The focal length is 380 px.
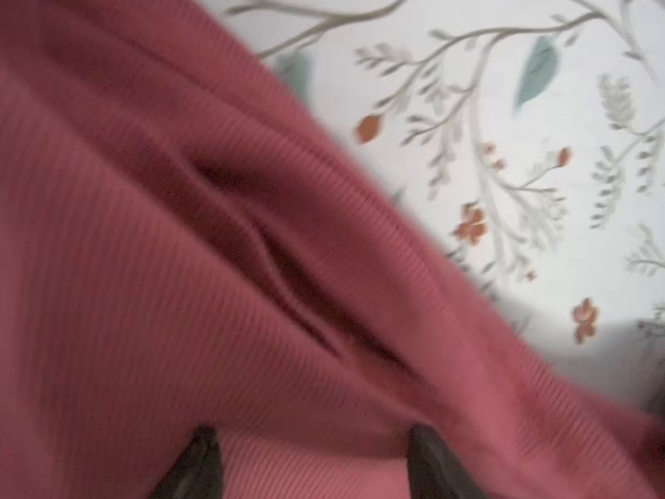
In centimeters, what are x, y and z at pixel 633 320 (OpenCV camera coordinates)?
(13.5, 2.9, 17.4)

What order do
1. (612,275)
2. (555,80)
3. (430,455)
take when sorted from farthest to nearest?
(612,275) → (555,80) → (430,455)

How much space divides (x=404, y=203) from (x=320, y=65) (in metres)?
0.047

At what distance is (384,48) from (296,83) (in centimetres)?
3.2

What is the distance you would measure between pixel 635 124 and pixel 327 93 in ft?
0.491

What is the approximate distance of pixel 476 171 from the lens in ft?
0.435

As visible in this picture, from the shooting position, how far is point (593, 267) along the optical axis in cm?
16.1

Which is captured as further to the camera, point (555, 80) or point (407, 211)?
point (555, 80)

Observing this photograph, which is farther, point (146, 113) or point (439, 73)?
point (439, 73)

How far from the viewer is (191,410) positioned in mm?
90

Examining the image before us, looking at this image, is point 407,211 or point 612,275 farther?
point 612,275

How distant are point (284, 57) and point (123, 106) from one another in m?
0.043

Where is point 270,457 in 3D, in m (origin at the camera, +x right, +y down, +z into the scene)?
(-0.016, 0.050, 0.098)

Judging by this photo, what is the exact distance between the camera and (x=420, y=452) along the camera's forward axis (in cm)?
8.8

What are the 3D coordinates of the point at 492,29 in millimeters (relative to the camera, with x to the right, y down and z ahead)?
(57, -73, 132)

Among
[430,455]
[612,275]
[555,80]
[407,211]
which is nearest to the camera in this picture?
[430,455]

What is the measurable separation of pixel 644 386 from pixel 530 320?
83 millimetres

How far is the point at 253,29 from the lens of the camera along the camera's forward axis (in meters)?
0.098

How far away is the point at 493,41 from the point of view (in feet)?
0.436

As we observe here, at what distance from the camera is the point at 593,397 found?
0.524ft

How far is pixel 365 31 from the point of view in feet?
0.368

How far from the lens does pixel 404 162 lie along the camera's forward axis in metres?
0.120

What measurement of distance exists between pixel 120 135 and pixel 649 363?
0.754 ft
